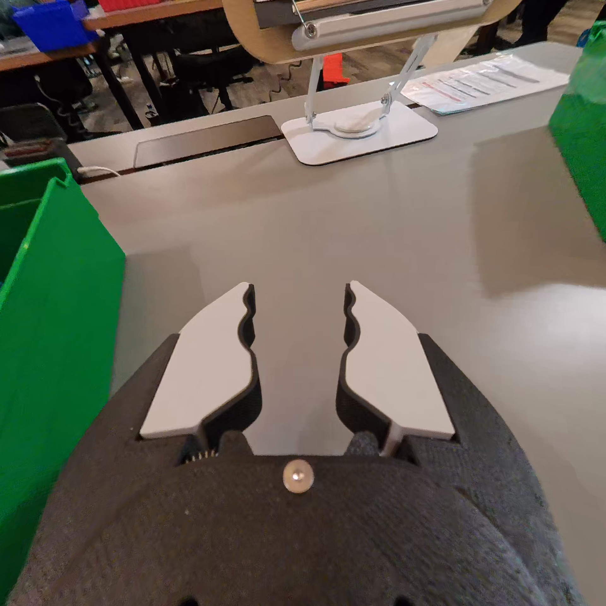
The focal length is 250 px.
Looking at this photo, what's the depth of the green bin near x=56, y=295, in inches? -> Roughly 6.7 in
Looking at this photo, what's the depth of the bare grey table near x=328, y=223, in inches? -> Roughly 11.8 in
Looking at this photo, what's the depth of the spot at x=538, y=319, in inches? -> Roughly 8.2 in
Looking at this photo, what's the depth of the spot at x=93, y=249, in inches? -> Roughly 9.1 in
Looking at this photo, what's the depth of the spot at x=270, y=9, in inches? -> Roughly 9.4 in
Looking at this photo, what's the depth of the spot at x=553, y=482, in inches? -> Roughly 5.9 in
